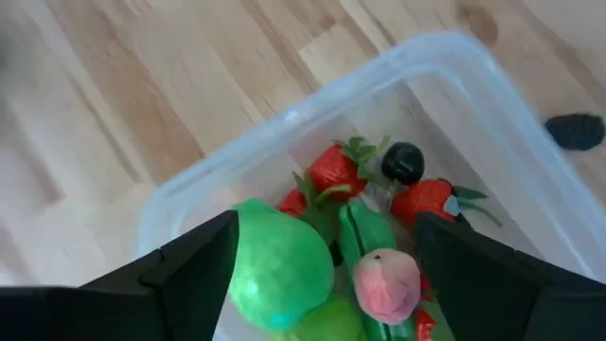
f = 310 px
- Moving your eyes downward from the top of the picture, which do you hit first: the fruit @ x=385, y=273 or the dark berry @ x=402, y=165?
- The dark berry
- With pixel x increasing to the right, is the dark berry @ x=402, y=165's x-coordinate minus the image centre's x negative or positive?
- Positive
